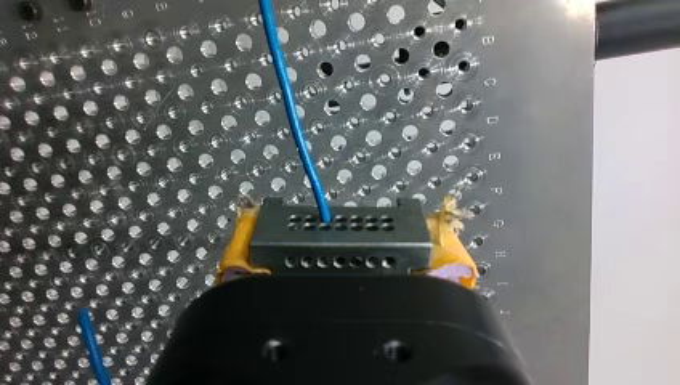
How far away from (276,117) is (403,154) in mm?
74

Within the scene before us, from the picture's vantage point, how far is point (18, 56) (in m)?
0.275

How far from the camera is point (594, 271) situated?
307 millimetres

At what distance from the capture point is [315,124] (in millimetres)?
268

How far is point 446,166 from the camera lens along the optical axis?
0.877 ft

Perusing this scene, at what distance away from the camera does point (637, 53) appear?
26.0 centimetres

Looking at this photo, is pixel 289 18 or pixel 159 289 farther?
pixel 159 289

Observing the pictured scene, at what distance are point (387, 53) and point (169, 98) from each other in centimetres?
12.5

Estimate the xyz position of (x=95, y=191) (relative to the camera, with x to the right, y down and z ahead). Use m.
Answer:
(-0.153, -0.004, 0.303)

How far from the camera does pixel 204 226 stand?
11.93 inches

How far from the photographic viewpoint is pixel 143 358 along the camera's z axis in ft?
1.155

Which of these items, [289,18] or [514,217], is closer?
[289,18]

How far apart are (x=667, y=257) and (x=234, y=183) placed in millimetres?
269

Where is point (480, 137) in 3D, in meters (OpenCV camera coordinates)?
(0.076, -0.033, 0.259)

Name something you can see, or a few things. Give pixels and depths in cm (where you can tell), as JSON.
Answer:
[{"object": "grey connector", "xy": [335, 239], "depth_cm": 11.4}, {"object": "blue cable", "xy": [294, 121]}]

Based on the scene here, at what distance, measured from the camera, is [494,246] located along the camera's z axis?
28.2 centimetres

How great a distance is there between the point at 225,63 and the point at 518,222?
18.6cm

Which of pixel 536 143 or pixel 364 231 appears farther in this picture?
pixel 536 143
